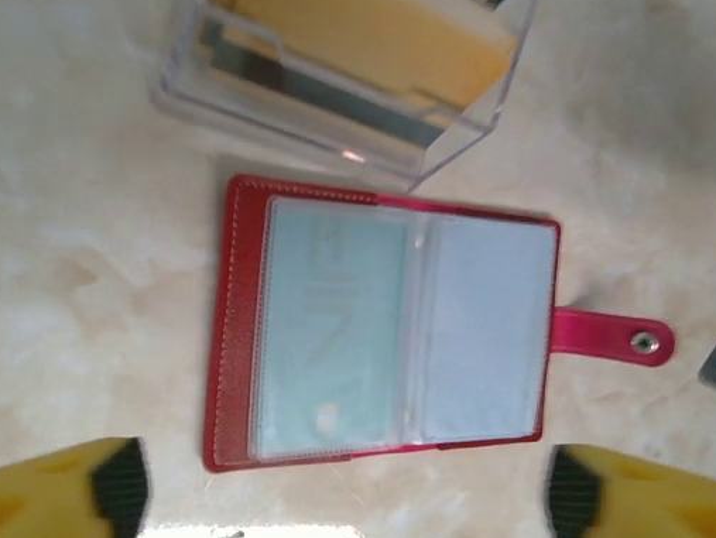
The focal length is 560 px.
Locate any holder and estimate the distance from the camera (cm).
(387, 324), 21.6 cm
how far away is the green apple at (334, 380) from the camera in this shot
not in view
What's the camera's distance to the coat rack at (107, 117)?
no coat rack visible
